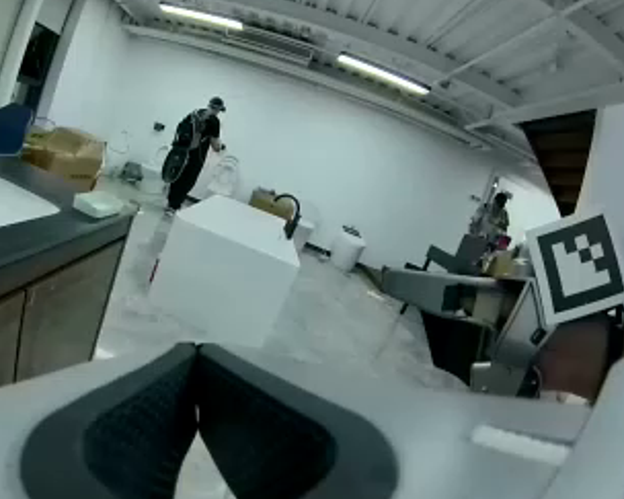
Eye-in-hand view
pixel (35, 348) distance from lens (m): 0.44
pixel (144, 52) or pixel (331, 331) farther away: pixel (144, 52)
pixel (220, 50) depth (from camera) (m): 3.91
camera range to pixel (33, 40) (m): 2.15
